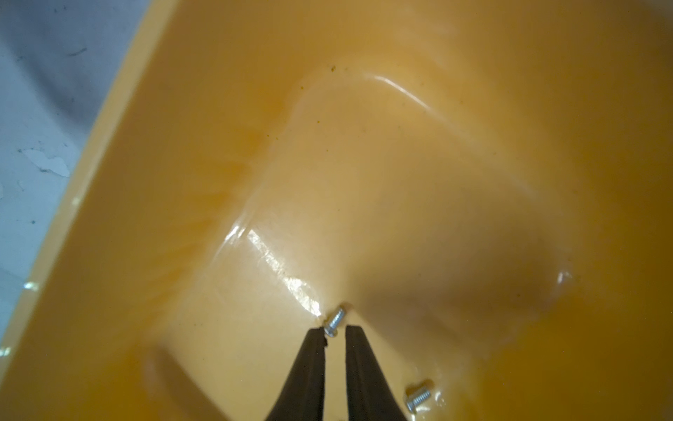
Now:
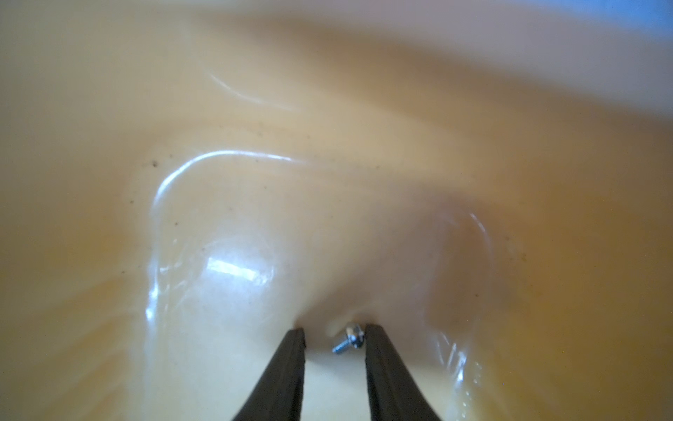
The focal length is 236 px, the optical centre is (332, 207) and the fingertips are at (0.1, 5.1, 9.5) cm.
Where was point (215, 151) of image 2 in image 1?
[380, 76]
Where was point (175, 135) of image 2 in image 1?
[361, 55]
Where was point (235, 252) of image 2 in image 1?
[347, 165]
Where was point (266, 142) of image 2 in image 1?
[423, 91]
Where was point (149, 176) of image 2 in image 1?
[324, 75]
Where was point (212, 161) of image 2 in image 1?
[371, 85]
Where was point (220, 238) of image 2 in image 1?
[343, 148]
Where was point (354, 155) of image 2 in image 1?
[481, 135]
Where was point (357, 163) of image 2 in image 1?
[480, 142]
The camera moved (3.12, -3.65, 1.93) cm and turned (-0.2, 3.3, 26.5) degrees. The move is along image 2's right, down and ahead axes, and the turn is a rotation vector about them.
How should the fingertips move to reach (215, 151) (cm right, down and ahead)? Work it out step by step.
In image 1: (380, 76)
Lens distortion: small
Corrected for the turn = (380, 76) rotated by (0.2, -3.3, -26.5) degrees = (303, 71)
Parallax in x = 303 − 215 = 88 px
Pixels from centre = 303 − 332 = -29 px
Depth = (focal length × move right − pixels from centre × move ahead) ÷ parallax = (236 × 3.12 − (-29) × 1.93) ÷ 88 = (736.32 − (-55.97)) ÷ 88 = 792.29 ÷ 88 = 9.0 cm
Right of the camera = (x − centre x) × depth ÷ focal length = (215 − 332) × 9.0 ÷ 236 = -4.5 cm
Down from the camera = (y − centre y) × depth ÷ focal length = (151 − 207) × 9.0 ÷ 236 = -2.1 cm
Offset = (right, down, depth) − fingertips = (-4.5, -2.1, 9.0) − (0.1, 5.1, 9.5) = (-4.6, -7.2, -0.5) cm
Between the fingers? no
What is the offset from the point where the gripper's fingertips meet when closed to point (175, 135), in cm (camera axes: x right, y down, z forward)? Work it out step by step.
In image 1: (361, 55)
Lens distortion: small
Corrected for the turn = (361, 55) rotated by (0.2, -3.3, -26.5) degrees = (277, 60)
Parallax in x = 277 − 175 = 102 px
Pixels from centre = 277 − 332 = -55 px
Depth = (focal length × move right − pixels from centre × move ahead) ÷ parallax = (236 × 3.12 − (-55) × 1.93) ÷ 102 = (736.32 − (-106.15)) ÷ 102 = 842.47 ÷ 102 = 8.3 cm
Right of the camera ≈ -5.5 cm
Down from the camera ≈ -2.3 cm
Offset = (right, down, depth) − fingertips = (-5.5, -2.3, 8.3) − (0.1, 5.1, 9.5) = (-5.6, -7.4, -1.2) cm
Between the fingers? no
